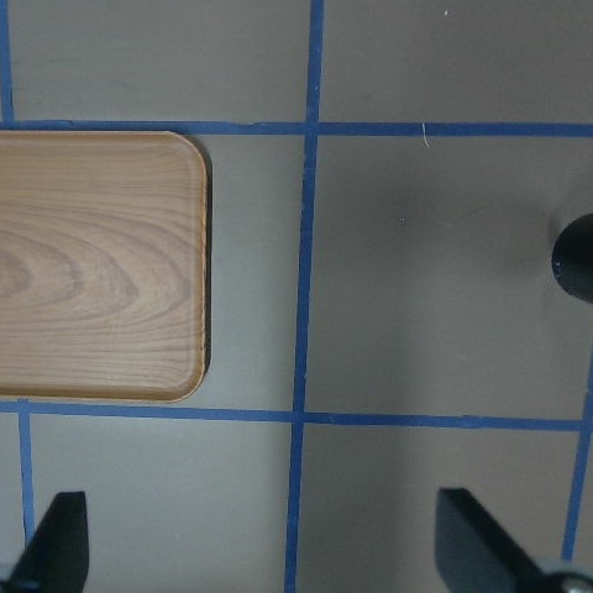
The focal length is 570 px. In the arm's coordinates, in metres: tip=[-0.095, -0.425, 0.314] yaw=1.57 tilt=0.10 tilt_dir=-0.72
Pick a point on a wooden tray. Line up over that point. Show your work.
Wooden tray: at (19, 262)
Going straight down, the gripper lands at: (254, 297)
Error right in the picture ≈ -0.197 m
Error up in the picture ≈ 0.030 m
Picture right, in the arm's axes = (cos(yaw), sin(yaw)) = (cos(1.57), sin(1.57)) = (0.001, 1.000)
Picture up, in the arm's axes = (-sin(yaw), cos(yaw)) = (-1.000, 0.001)
Move = error right · picture right + error up · picture up = -0.197 · (0.001, 1.000) + 0.030 · (-1.000, 0.001) = (-0.030, -0.197) m
Goal = tip + move = (-0.095, -0.425) + (-0.030, -0.197) = (-0.125, -0.622) m
Distance to move = √((-0.030)² + (-0.197)²) = 0.199 m
Already lined up (within 0.02 m)? 0.199 ≥ 0.02, so no
